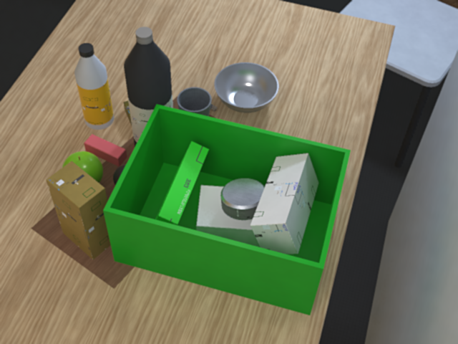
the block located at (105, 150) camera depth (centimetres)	135
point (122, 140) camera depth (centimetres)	141
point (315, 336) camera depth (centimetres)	115
